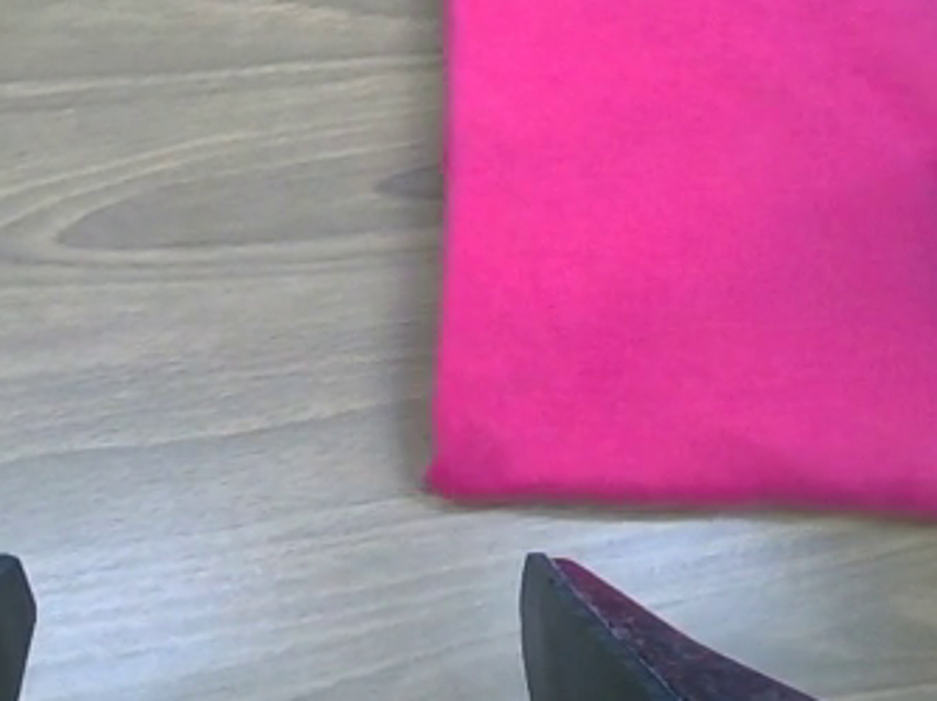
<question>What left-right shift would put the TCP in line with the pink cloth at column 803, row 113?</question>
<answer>0.153 meters to the right</answer>
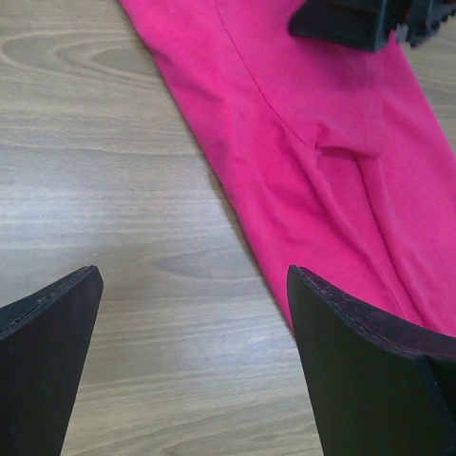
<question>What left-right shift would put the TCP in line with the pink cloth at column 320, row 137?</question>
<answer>0.096 meters to the right</answer>
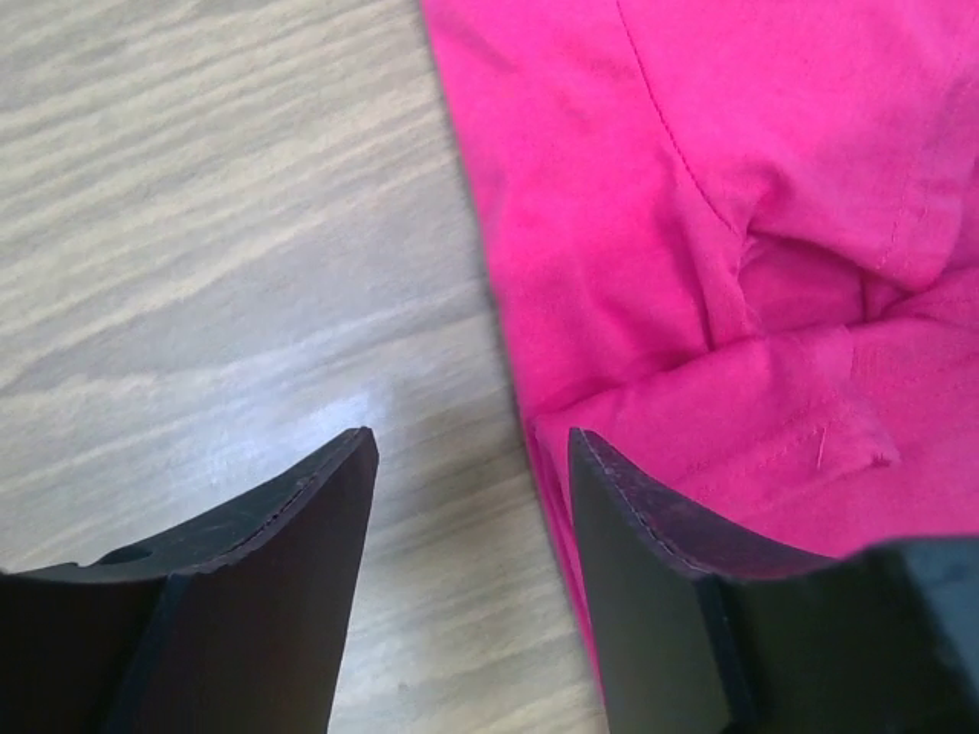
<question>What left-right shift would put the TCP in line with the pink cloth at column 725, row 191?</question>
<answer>0.078 meters to the right</answer>
